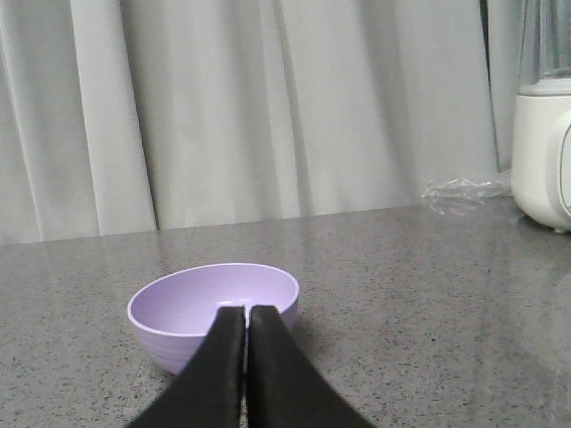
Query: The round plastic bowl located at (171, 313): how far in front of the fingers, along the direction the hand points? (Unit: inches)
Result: 10.6in
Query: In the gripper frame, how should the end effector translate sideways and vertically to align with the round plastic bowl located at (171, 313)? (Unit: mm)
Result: left: 63mm, down: 160mm
